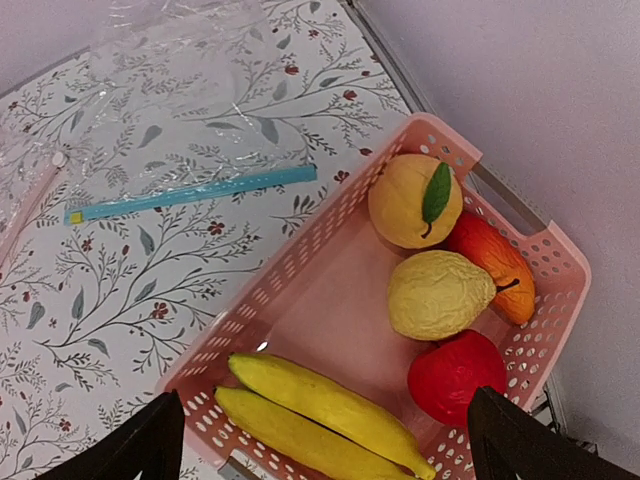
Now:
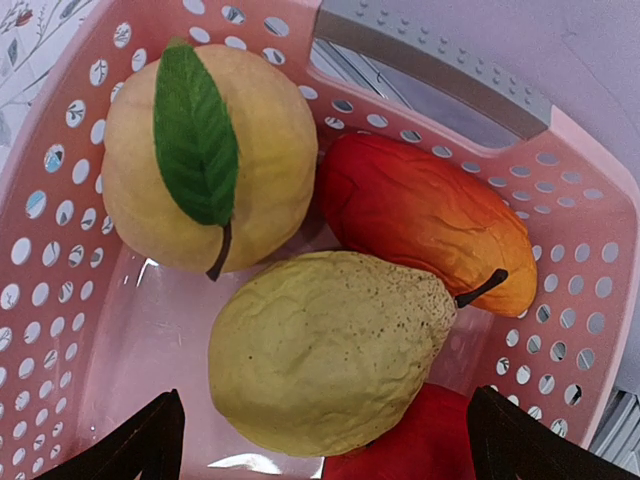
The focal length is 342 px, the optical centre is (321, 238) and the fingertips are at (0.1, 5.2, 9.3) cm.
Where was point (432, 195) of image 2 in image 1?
[496, 246]
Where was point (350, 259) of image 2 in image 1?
[460, 256]
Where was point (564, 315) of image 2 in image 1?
[544, 322]
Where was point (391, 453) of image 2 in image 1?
[457, 342]
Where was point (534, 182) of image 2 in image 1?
[540, 255]
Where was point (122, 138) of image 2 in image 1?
[407, 179]
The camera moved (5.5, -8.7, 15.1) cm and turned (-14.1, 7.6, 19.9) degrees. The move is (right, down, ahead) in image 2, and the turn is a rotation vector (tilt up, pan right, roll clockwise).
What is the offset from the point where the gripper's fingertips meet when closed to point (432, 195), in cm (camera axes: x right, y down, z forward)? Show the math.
In image 1: (496, 246)
Lens distortion: too large to triangulate
Depth ~ 11.7 cm
Right of the camera ~ 4.0 cm
Down from the camera ~ -1.5 cm
Offset = (right, down, depth) - fingertips = (4.0, -1.5, 11.7) - (0.1, 5.2, 9.3) = (3.9, -6.7, 2.4) cm
Between the fingers? no
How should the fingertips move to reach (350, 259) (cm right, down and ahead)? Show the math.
In image 1: (460, 256)
Lens distortion: small
Without the rotation = (460, 256) rotated by (14.1, -7.6, -19.9) degrees = (397, 133)
Shift in y = 133 - 259 = -126 px
Pixels from centre = 133 - 238 = -105 px
Depth = (focal length * move down - pixels from centre * move ahead) / shift = (342 * (-8.7) - (-105) * 15.1) / (-126) = (-2975.4 - (-1585.5)) / (-126) = -1389.9 / (-126) = 11.0 cm
Right of the camera = (x - centre x) * depth / focal length = (350 - 321) * 11.0 / 342 = 0.9 cm
Down from the camera = (y - centre y) * depth / focal length = (259 - 238) * 11.0 / 342 = 0.7 cm
Offset = (right, down, depth) - fingertips = (0.9, 0.7, 11.0) - (0.1, 5.2, 9.3) = (0.8, -4.5, 1.7) cm
Between the fingers? no
